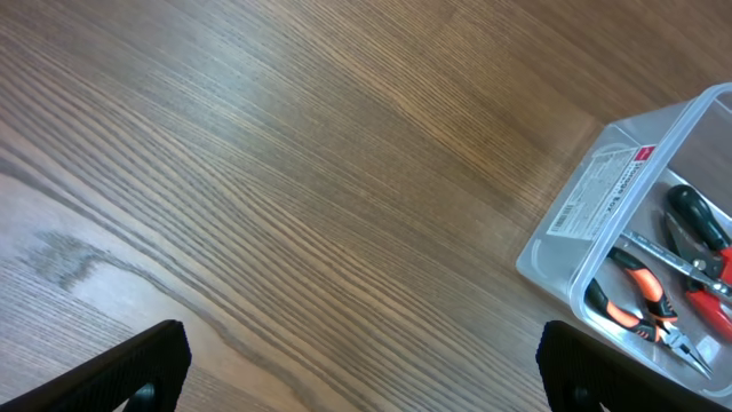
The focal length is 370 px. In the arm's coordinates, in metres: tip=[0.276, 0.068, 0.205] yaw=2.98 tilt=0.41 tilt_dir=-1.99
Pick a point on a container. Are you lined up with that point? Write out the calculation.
Container: pixel (659, 149)
Where the gripper would land: (335, 231)
Gap right in the image ≈ 0.202 m
Gap up in the image ≈ 0.064 m
Image right, in the arm's axes = (cos(yaw), sin(yaw)) = (cos(2.98), sin(2.98)) = (-0.987, 0.161)
Image up, in the arm's axes = (-sin(yaw), cos(yaw)) = (-0.161, -0.987)
Move = gap right × image right + gap up × image up = 0.202 × (-0.987, 0.161) + 0.064 × (-0.161, -0.987) = (-0.210, -0.031) m
Target = tip + move = (0.276, 0.068) + (-0.210, -0.031) = (0.066, 0.037) m
Distance to move = √((-0.210)² + (-0.031)²) = 0.212 m
Lined up (within 0.02 m)? 0.212 ≥ 0.02, so no
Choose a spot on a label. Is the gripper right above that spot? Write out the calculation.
Label: pixel (615, 166)
Where the gripper would land: (335, 231)
Gap right in the image ≈ 0.206 m
Gap up in the image ≈ 0.056 m
Image right, in the arm's axes = (cos(yaw), sin(yaw)) = (cos(2.98), sin(2.98)) = (-0.987, 0.161)
Image up, in the arm's axes = (-sin(yaw), cos(yaw)) = (-0.161, -0.987)
Move = gap right × image right + gap up × image up = 0.206 × (-0.987, 0.161) + 0.056 × (-0.161, -0.987) = (-0.212, -0.022) m
Target = tip + move = (0.276, 0.068) + (-0.212, -0.022) = (0.064, 0.046) m
Distance to move = √((-0.212)² + (-0.022)²) = 0.213 m
Lined up (within 0.02 m)? 0.213 ≥ 0.02, so no
